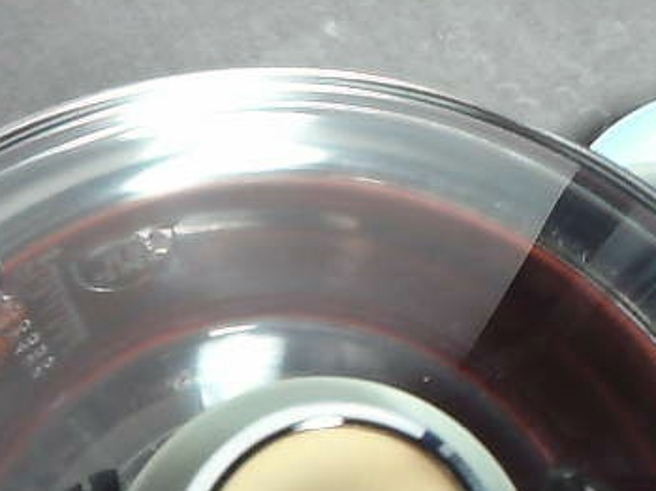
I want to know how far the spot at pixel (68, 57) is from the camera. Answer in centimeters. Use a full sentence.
The spot at pixel (68, 57) appears at a camera distance of 38.7 centimeters.
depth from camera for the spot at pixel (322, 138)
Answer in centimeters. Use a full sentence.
The spot at pixel (322, 138) is at a depth of 21.2 centimeters.
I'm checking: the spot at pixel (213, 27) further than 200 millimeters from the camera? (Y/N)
Y
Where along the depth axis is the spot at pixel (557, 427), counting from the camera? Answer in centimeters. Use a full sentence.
Seen from the camera, the spot at pixel (557, 427) lies at a depth of 19.6 centimeters.
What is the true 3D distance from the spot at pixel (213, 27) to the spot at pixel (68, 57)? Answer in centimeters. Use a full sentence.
The estimated distance from the spot at pixel (68, 57) to the spot at pixel (213, 27) is 6.6 centimeters.
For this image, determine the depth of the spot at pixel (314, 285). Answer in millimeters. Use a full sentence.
The z-distance from the camera to the spot at pixel (314, 285) is 208 millimeters.
